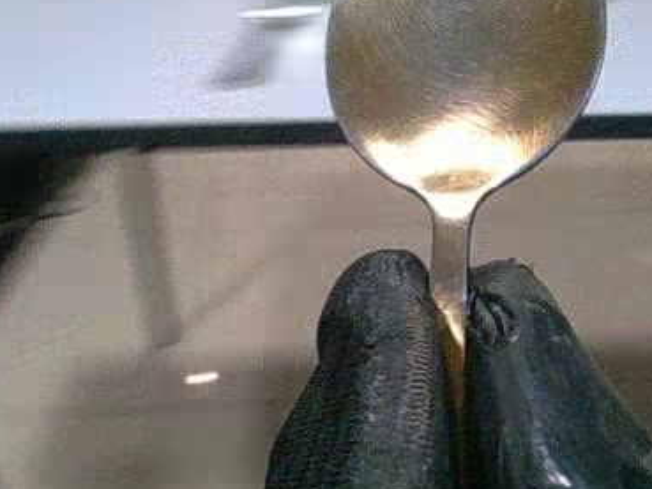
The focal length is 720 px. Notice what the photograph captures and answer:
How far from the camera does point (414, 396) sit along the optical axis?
6.7 cm

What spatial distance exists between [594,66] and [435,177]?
30 millimetres

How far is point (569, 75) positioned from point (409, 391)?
6.6 cm

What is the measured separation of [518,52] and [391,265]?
0.041 metres

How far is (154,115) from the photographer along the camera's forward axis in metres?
0.382

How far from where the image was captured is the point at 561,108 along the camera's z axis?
11.0 cm

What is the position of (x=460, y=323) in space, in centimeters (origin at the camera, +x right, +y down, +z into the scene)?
(1.7, 1.0, 8.8)

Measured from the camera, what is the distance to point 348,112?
0.118 meters

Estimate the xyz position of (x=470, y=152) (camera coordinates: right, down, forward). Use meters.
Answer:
(0.023, -0.015, 0.112)

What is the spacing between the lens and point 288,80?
421 millimetres

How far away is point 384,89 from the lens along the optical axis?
0.382 feet

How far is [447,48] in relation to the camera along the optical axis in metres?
0.114

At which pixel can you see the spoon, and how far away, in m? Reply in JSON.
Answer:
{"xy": [465, 7], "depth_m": 0.113}

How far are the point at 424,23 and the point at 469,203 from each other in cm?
3.1

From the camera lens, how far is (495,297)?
87 millimetres
